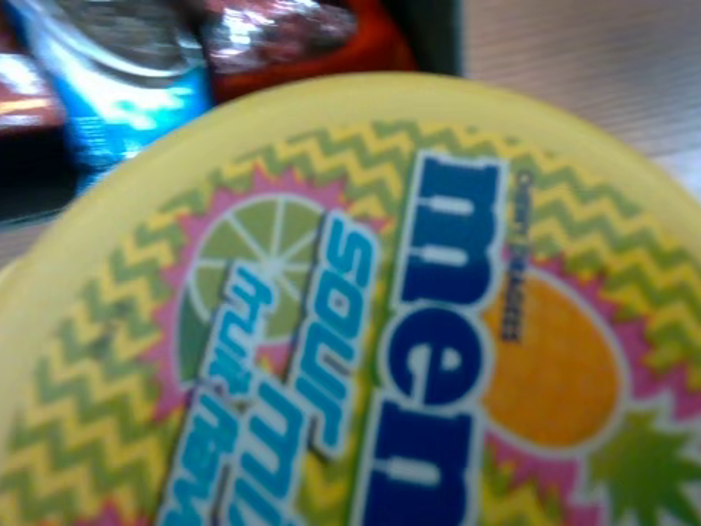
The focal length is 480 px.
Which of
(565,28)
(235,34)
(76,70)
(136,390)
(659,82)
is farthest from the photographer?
(659,82)

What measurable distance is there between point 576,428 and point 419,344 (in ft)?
0.077

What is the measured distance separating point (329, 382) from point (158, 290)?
0.028m

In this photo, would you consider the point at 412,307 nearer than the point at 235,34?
Yes

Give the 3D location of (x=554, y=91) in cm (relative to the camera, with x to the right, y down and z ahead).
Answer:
(10.8, -9.1, 24.1)

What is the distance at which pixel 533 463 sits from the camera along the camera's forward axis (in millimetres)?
59

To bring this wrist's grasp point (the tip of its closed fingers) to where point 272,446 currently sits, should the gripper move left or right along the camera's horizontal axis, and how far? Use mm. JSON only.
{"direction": "left", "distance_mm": 18}

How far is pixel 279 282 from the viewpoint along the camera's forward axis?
0.070 m

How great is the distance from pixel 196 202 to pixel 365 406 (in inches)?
1.55

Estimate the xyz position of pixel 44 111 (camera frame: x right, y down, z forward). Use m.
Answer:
(-0.098, -0.049, 0.161)

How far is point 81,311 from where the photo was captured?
6.9 centimetres

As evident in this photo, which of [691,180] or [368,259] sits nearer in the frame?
[368,259]

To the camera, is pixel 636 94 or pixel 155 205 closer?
pixel 155 205

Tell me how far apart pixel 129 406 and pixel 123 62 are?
0.106 metres

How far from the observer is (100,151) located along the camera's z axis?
0.487ft

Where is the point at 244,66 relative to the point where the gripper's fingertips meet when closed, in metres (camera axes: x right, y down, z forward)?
(-0.045, -0.104, 0.078)

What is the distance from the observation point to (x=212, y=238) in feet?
0.238

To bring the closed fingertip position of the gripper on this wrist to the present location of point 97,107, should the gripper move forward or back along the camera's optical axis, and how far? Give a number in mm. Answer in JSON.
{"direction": "forward", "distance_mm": 45}

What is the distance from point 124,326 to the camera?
69 millimetres

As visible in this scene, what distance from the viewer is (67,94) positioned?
140mm

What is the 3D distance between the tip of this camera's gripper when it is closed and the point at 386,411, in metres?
0.036

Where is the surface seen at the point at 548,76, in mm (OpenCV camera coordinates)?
(103, -97, 236)

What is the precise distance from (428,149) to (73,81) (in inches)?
4.39

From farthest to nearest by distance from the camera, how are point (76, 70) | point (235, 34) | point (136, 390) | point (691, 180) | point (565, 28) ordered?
point (691, 180)
point (565, 28)
point (235, 34)
point (76, 70)
point (136, 390)

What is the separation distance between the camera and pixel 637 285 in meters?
0.067

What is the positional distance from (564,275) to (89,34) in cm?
13.1

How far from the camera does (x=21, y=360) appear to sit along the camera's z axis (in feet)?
0.220
